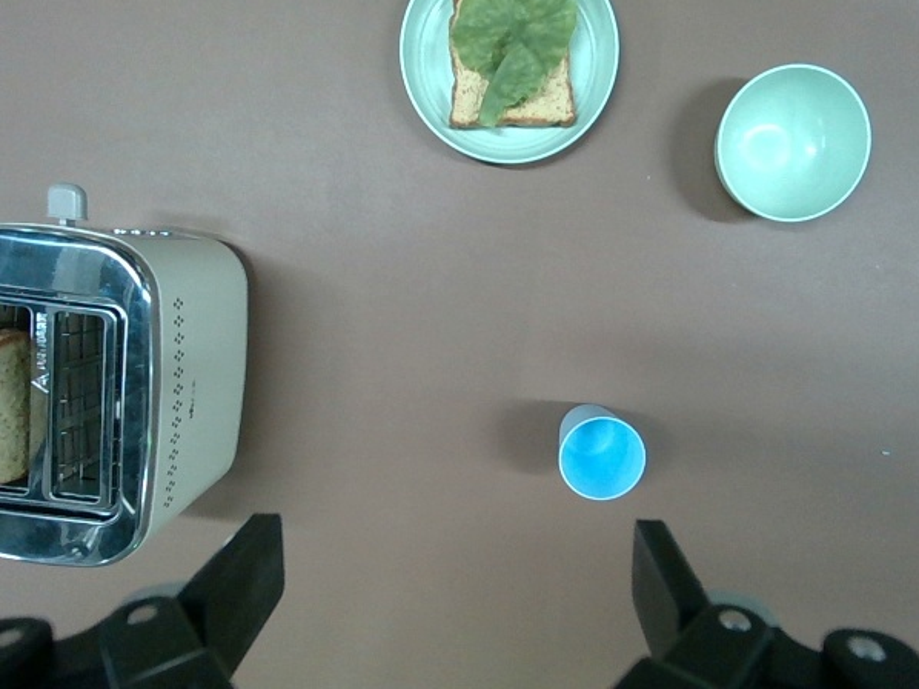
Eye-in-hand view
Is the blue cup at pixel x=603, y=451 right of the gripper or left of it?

Right for the blue cup at pixel x=603, y=451.

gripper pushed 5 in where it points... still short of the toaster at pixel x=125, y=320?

yes

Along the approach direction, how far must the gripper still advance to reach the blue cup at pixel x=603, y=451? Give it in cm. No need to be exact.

42 cm more.

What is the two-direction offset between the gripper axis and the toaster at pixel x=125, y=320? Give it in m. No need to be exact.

The sideways and vertical offset from the gripper's axis to the toaster at pixel x=125, y=320 is 0.25 m to the left and 0.04 m up.

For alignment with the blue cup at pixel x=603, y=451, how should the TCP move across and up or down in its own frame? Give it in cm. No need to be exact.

Move 12 cm to the right and 10 cm down.

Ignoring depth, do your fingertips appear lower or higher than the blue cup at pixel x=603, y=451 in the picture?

In the picture, the fingertips appear lower than the blue cup at pixel x=603, y=451.

